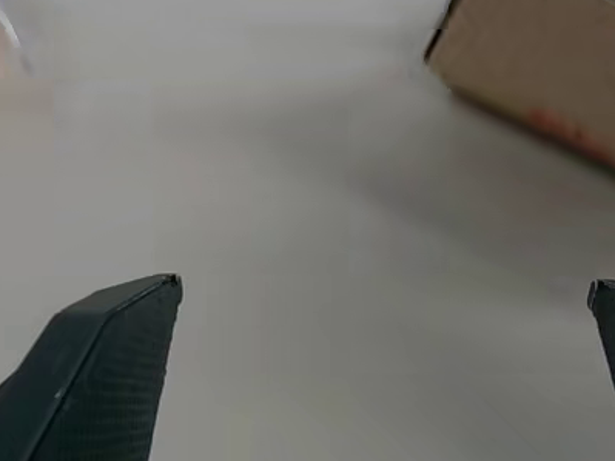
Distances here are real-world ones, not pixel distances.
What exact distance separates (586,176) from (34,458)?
0.924 ft

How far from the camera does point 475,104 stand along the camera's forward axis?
12.40 inches

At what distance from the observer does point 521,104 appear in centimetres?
28.9

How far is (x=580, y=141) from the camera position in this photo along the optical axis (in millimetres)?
290

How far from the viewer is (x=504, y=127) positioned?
0.30 metres

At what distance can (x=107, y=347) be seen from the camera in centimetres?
7.3

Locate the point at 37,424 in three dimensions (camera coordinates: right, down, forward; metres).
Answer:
(-0.026, 0.019, 0.060)

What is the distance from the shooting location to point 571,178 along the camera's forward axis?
0.28 metres

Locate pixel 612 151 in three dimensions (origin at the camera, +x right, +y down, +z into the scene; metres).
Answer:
(0.147, -0.038, 0.285)

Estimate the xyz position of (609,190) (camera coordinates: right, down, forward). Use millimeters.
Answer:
(144, -19, 280)

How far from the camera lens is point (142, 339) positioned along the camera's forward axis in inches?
3.34

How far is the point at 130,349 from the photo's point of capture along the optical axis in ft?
0.26

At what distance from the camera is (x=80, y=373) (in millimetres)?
66
